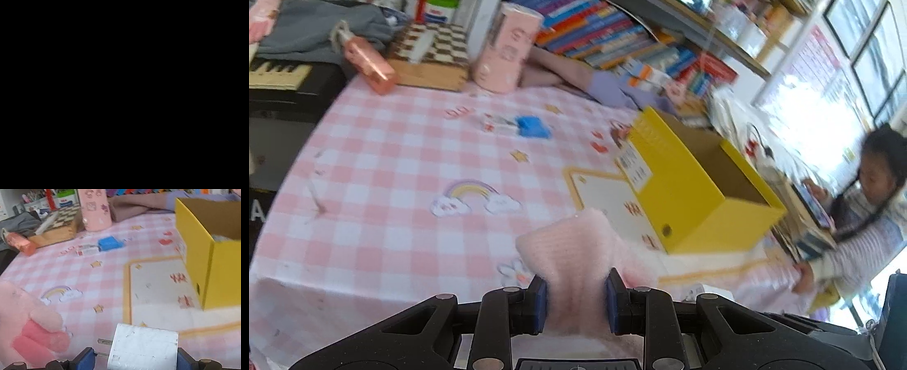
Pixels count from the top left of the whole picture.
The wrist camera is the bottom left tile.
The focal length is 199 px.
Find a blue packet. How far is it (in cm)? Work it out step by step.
Location: (110, 243)
Opposite edges: (97, 246), (121, 241)
Apparent size = √((121 − 97)² + (246 − 241)²) = 25 px
Real size ≈ 5.9 cm
Depth = focal length × real size / apparent size = 199 × 5.9 / 25 = 47.0 cm
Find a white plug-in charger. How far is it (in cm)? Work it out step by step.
Location: (143, 357)
Opposite edges: (111, 346), (177, 358)
Apparent size = √((177 − 111)² + (358 − 346)²) = 67 px
Real size ≈ 4.5 cm
Depth = focal length × real size / apparent size = 199 × 4.5 / 67 = 13.4 cm
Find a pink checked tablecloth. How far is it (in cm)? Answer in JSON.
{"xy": [86, 276], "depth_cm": 39.7}
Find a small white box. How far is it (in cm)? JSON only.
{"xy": [86, 250], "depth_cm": 46.4}
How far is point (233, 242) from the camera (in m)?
0.209
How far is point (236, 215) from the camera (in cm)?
37.6
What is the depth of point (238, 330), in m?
0.258
